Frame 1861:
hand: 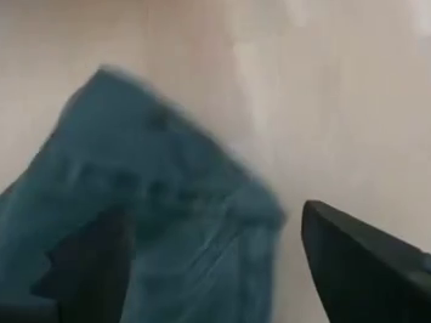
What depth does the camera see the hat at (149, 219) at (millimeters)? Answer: 195
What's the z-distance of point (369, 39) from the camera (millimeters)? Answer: 216
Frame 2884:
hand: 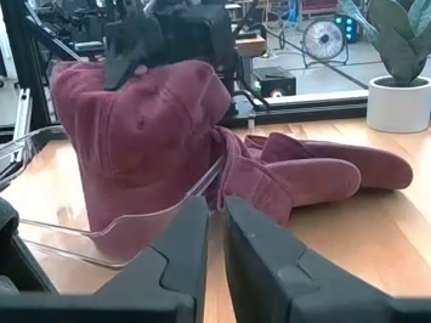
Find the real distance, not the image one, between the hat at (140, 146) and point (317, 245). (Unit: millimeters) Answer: 217
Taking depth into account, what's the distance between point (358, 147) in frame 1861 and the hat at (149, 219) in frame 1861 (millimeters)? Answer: 111
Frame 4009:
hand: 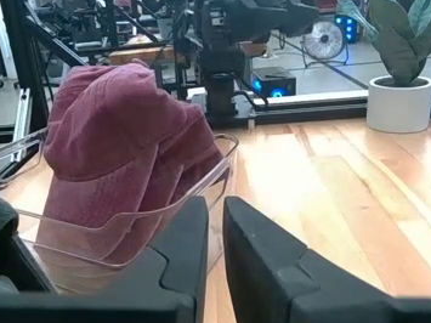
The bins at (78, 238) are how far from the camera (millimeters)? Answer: 301
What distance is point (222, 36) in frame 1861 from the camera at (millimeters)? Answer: 221
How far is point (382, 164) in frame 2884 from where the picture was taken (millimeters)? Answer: 474
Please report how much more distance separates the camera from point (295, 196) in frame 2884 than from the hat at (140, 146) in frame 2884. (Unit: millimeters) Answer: 110
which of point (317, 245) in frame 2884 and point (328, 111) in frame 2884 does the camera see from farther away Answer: point (328, 111) in frame 2884
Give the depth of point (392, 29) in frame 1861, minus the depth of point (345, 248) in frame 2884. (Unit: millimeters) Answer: -192
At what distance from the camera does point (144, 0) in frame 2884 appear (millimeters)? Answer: 358
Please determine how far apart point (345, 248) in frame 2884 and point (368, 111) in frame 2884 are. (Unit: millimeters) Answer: 395
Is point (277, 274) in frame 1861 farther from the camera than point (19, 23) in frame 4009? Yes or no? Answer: No.
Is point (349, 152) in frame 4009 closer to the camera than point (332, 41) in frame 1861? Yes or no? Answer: No.
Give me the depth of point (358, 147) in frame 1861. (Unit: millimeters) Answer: 207
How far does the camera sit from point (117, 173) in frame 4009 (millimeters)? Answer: 310
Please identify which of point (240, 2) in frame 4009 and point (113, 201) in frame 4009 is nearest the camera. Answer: point (113, 201) in frame 4009
